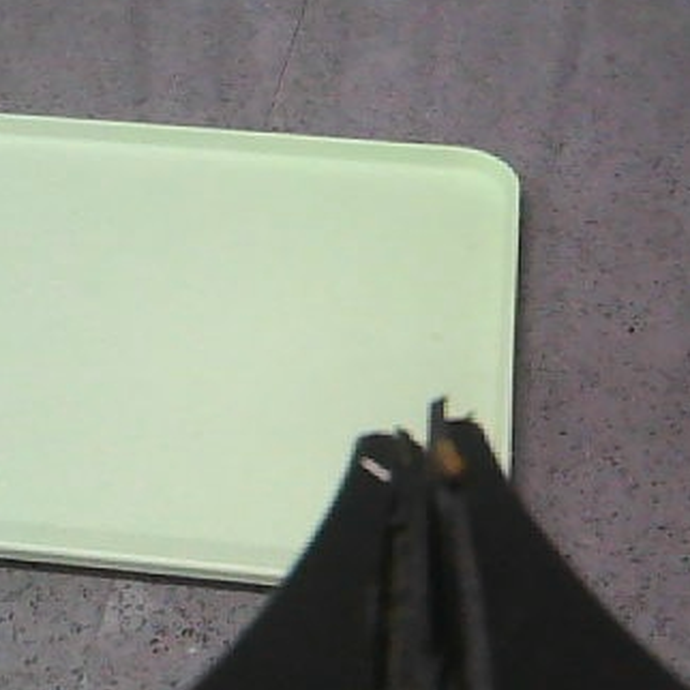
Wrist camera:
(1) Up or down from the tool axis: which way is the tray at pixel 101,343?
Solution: down
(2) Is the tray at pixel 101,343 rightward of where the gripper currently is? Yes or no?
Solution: No
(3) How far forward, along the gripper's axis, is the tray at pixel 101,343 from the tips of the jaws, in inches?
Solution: 11.6
